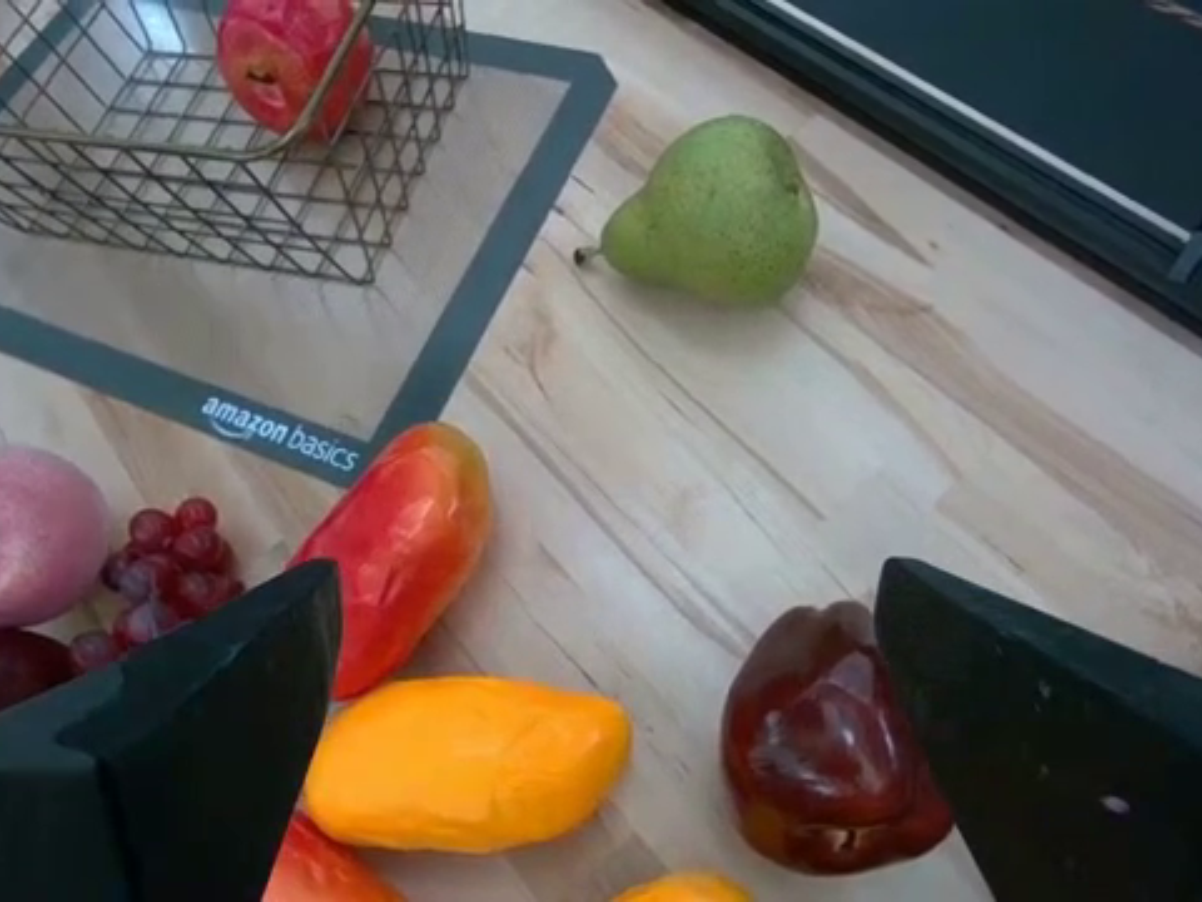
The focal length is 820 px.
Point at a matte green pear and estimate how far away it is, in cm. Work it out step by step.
Location: (709, 236)
Endpoints: (671, 286), (787, 149)
Apparent size = √((787 - 671)² + (286 - 149)²) = 180 px
Physical size ≈ 7.4 cm
Distance = focal length × physical size / apparent size = 820 × 7.4 / 180 = 33.7 cm
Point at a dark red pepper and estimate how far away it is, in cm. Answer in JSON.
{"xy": [837, 798], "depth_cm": 23.5}
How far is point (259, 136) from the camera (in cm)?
49.0
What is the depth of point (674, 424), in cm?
36.7
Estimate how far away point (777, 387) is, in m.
0.368
